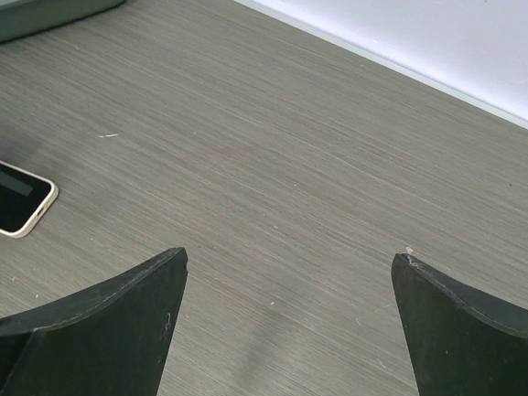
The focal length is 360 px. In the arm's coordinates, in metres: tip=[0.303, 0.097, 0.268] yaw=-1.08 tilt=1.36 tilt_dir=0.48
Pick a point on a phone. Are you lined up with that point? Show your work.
Phone: pixel (27, 195)
Where the gripper would land if it went straight down: (272, 348)
Offset right in the picture ≈ -0.294 m
Offset up in the picture ≈ 0.161 m
Picture right, in the arm's axes = (cos(yaw), sin(yaw)) = (cos(-1.08), sin(-1.08)) = (0.471, -0.882)
Picture up, in the arm's axes = (-sin(yaw), cos(yaw)) = (0.882, 0.471)
Move = offset right × picture right + offset up × picture up = -0.294 × (0.471, -0.882) + 0.161 × (0.882, 0.471) = (0.004, 0.335) m
New position = tip + move = (0.303, 0.097) + (0.004, 0.335) = (0.307, 0.432) m
Distance to move = √(0.004² + 0.335²) = 0.335 m
Lined up (within 0.02 m)? 0.335 ≥ 0.02, so no
